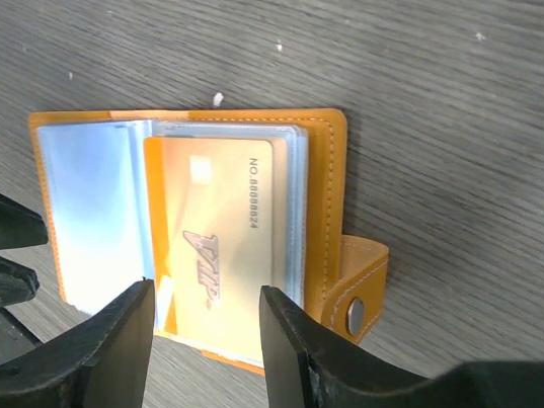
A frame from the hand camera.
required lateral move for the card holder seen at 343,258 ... right
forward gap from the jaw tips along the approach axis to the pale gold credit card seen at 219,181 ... 4 cm
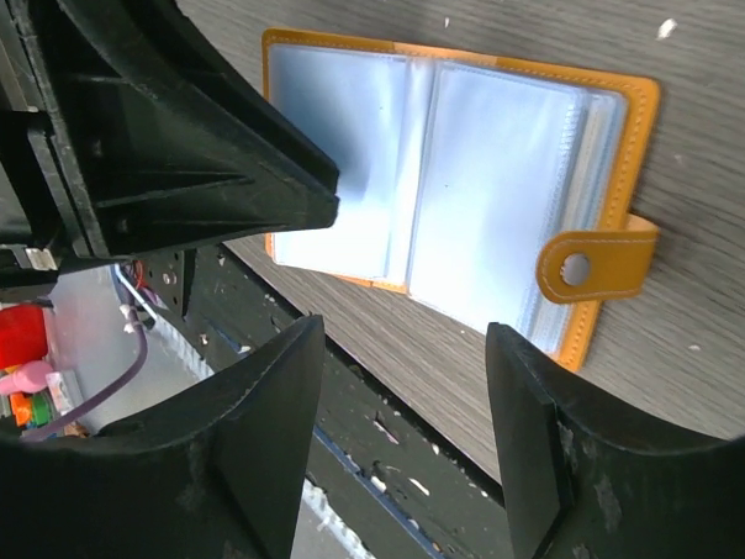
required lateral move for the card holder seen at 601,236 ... right
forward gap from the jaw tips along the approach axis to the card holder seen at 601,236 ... 2 cm
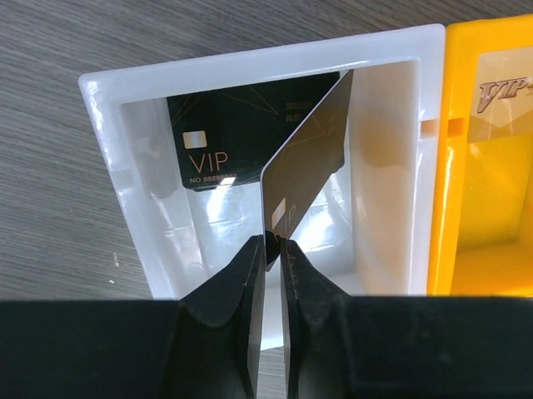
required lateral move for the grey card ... right
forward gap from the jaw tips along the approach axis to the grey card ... 3 cm
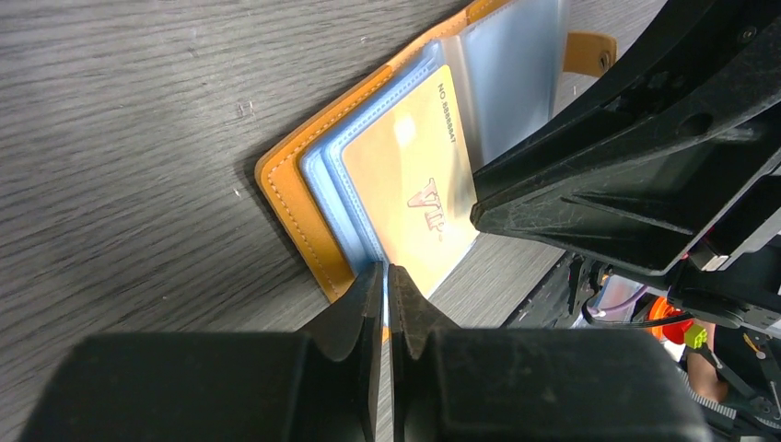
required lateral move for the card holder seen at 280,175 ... left
